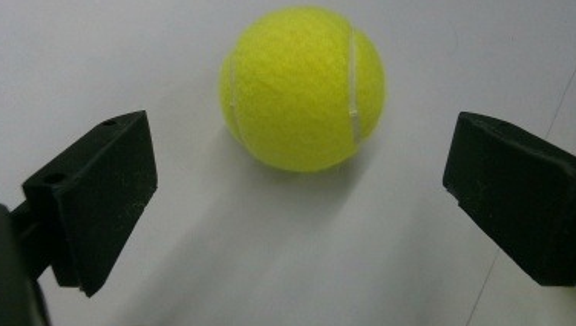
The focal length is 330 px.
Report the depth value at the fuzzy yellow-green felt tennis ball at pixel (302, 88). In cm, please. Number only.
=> 10.7
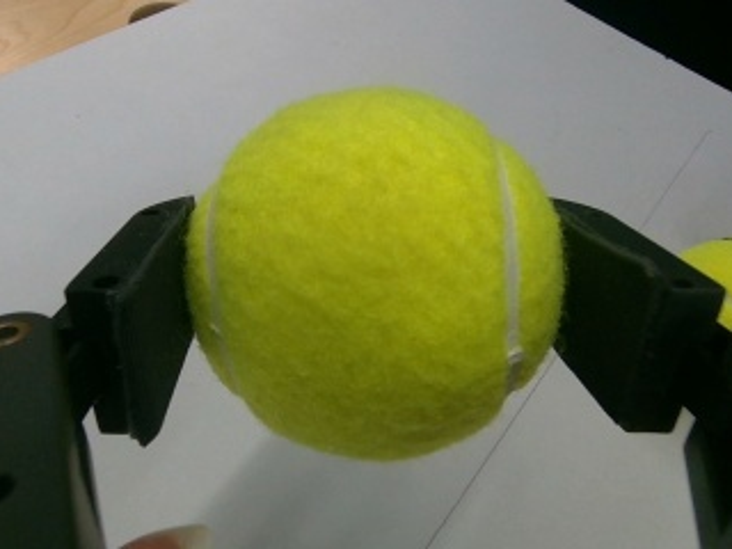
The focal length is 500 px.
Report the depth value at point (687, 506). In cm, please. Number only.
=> 20.1
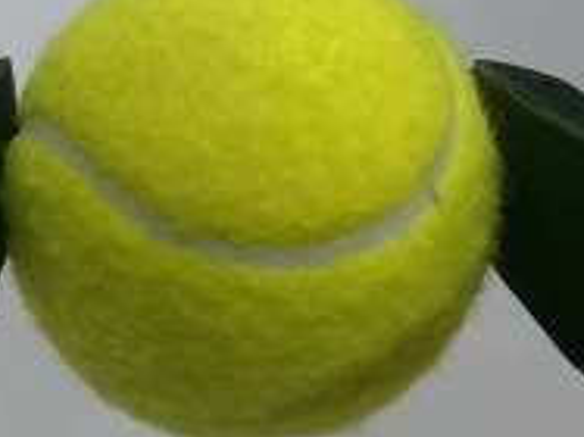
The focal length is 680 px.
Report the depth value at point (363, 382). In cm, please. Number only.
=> 7.2
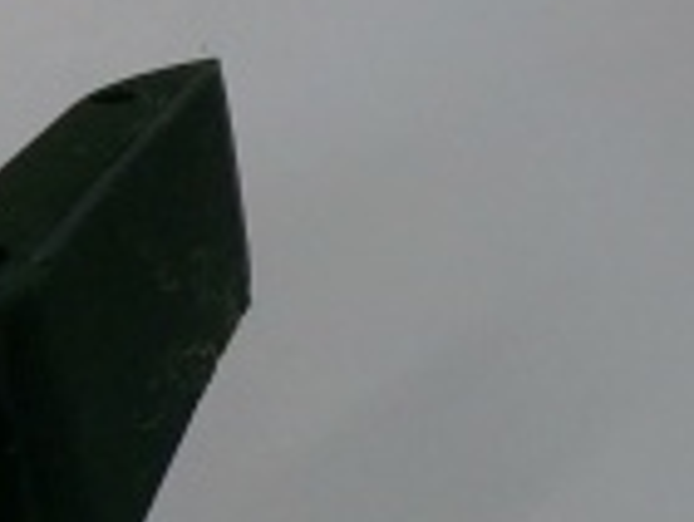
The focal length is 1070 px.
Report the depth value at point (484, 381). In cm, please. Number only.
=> 26.7
